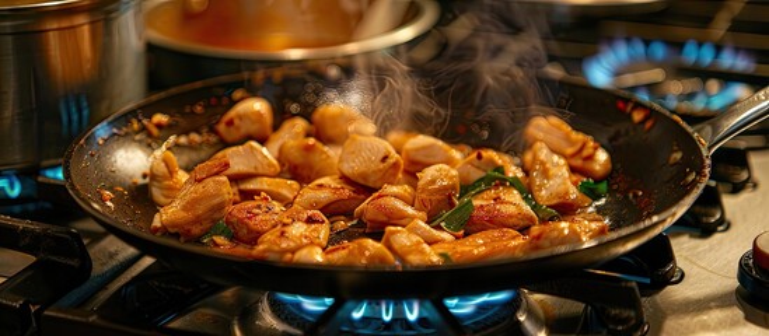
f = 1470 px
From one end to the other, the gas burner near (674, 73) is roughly 0.104 m.
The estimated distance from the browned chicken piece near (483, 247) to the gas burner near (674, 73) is 0.299 m.
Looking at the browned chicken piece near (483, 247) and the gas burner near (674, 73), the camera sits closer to the browned chicken piece.
